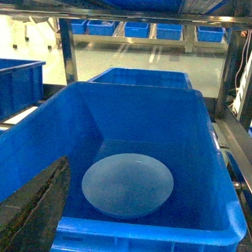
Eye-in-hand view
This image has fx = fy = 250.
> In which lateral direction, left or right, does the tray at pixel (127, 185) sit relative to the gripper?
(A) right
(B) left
B
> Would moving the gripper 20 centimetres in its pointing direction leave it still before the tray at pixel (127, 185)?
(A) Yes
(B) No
A
